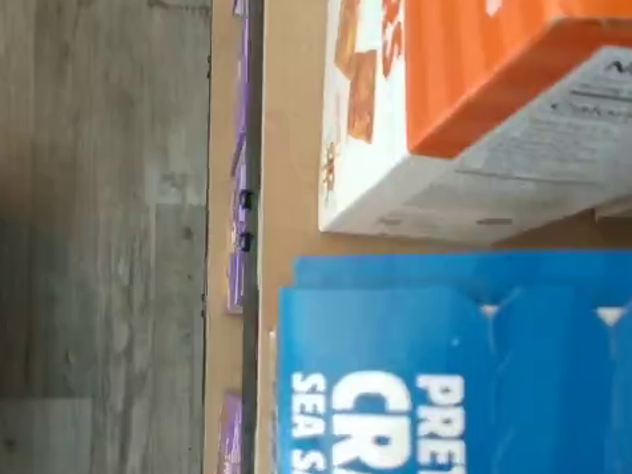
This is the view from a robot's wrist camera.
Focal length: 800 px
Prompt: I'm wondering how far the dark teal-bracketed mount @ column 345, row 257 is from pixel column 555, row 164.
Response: I can't find the dark teal-bracketed mount in this picture.

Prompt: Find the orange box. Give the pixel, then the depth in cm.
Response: column 491, row 53, 14.6 cm

